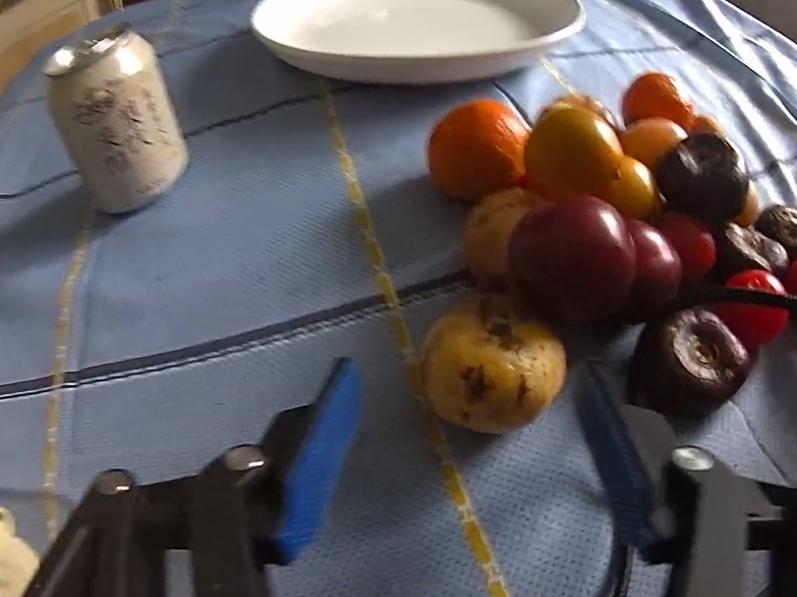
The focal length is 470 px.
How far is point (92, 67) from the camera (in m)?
0.149
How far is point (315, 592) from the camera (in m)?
0.105
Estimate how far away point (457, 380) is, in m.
0.124
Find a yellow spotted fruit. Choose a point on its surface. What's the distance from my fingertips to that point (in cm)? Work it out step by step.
Where the fingertips would meet: at (466, 375), depth ≈ 13.1 cm
Yellow spotted fruit: at (494, 374), depth ≈ 12.2 cm
Forward = object depth - fingertip depth = 12.2 - 13.1 = -0.9 cm
Right of the fingertips ≈ 0.8 cm
Down from the fingertips ≈ -0.3 cm
Distance = √(forward² + right² + down²) = √((-0.9)² + 0.8² + (-0.3)²) = 1.2 cm
